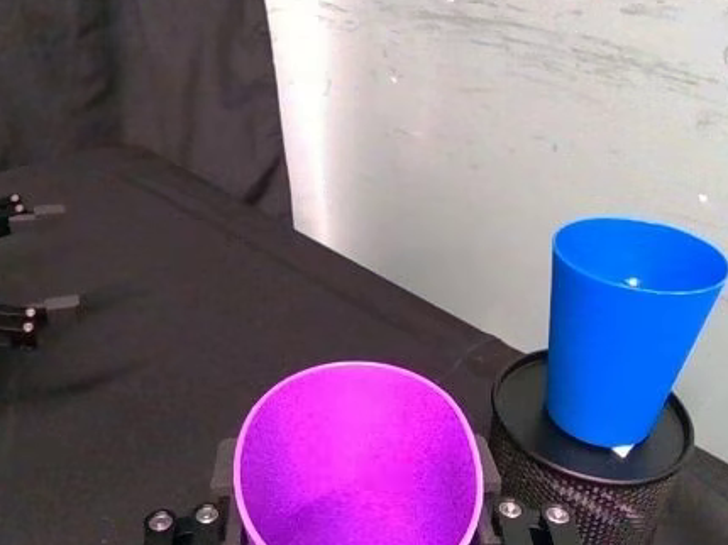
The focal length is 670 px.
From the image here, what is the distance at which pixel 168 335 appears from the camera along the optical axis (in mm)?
504

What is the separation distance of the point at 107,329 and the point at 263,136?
0.488 m

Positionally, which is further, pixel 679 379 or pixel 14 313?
pixel 679 379

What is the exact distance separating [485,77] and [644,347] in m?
0.571

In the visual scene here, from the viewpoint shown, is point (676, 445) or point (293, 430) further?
point (676, 445)

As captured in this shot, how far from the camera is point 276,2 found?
0.992 metres

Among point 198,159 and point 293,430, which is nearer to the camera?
point 293,430

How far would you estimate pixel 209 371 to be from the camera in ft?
1.545

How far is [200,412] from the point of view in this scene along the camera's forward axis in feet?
1.427

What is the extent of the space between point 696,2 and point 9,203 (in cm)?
56.8

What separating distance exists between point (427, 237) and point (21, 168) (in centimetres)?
53.4

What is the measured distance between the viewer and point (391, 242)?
3.272 ft

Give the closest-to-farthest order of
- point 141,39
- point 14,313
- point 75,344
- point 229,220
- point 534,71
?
point 14,313 → point 75,344 → point 229,220 → point 534,71 → point 141,39

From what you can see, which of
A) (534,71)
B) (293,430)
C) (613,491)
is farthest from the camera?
(534,71)

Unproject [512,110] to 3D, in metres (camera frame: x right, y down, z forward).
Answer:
(0.164, -0.182, 0.756)

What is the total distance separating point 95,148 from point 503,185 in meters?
0.521

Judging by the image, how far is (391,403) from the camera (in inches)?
6.58

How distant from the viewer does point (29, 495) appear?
370 mm

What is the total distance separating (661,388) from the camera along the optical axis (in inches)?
10.71

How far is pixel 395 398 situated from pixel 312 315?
1.214ft

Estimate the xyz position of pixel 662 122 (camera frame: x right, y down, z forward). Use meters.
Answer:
(0.276, -0.140, 0.639)

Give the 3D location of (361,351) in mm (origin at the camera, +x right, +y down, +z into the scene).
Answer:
(-3, 58, 496)

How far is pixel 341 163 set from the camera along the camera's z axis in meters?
1.017
